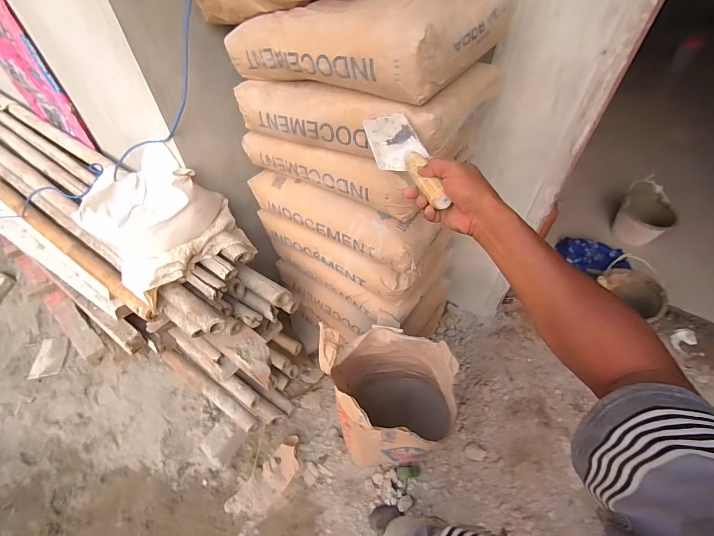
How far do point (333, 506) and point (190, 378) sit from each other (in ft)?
2.234

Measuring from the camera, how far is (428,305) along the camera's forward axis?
1.197m

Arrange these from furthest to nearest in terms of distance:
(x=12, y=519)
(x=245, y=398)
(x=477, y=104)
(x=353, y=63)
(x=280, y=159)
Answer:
(x=12, y=519) > (x=245, y=398) > (x=280, y=159) > (x=477, y=104) > (x=353, y=63)

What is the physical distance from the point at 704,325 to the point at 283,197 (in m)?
1.953

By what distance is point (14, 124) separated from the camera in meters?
1.509

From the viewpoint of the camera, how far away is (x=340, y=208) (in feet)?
2.935

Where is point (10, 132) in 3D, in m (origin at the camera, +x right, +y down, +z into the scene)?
(-1.534, -0.601, 1.480)

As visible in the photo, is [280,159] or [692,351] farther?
[692,351]

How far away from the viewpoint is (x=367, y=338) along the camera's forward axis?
1.001 m

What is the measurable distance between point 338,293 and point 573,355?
815mm

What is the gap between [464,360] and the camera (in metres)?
1.463

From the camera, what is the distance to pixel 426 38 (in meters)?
0.540

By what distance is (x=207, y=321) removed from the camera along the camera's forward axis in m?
0.855

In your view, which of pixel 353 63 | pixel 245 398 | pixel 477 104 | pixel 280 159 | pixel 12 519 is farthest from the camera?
pixel 12 519

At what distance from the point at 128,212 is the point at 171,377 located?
920mm

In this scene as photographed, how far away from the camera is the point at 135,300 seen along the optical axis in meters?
1.020

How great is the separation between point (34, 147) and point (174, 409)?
1228 millimetres

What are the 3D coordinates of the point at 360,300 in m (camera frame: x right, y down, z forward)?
(0.013, 0.104, 1.082)

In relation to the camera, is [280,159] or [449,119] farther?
[280,159]

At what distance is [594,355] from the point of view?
34.7 centimetres

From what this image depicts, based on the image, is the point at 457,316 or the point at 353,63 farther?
the point at 457,316

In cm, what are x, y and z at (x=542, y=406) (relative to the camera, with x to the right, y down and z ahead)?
(71.3, 53.3, 128.6)

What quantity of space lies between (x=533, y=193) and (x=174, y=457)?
1.643 meters
